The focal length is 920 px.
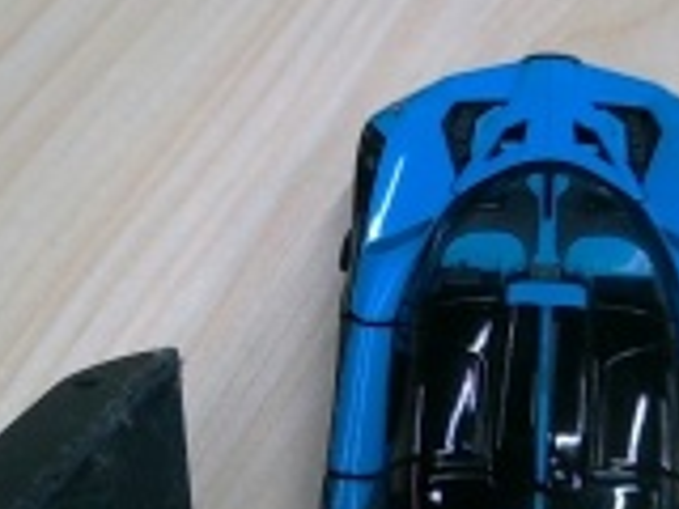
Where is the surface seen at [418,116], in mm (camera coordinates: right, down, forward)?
(14, -24, 165)

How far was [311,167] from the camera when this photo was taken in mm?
193

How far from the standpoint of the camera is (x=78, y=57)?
218mm

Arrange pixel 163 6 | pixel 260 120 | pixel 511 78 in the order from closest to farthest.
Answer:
pixel 511 78 < pixel 260 120 < pixel 163 6

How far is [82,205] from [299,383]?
0.062 metres

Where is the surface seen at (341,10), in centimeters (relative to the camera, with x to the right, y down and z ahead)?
(0.1, -5.4, 21.3)

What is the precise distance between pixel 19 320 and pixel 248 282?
0.147ft

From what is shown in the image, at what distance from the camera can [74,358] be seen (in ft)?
0.590

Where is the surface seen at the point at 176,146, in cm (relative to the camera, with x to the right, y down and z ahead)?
(-3.3, -2.2, 20.1)

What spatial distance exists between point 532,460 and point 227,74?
4.71 inches

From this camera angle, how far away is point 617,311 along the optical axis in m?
0.133

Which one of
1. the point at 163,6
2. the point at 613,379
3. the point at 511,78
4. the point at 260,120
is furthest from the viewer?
the point at 163,6

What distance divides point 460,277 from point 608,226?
0.085 feet

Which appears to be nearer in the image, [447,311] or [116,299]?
[447,311]

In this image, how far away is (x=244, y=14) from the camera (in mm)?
217

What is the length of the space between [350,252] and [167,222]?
1.92 inches

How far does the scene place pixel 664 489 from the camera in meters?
0.119

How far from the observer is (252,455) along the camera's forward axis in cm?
16.4

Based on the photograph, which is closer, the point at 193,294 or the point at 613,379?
the point at 613,379

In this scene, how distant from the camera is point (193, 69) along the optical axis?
21.1cm

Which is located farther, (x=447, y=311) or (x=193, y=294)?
(x=193, y=294)

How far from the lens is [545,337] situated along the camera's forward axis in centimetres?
13.0
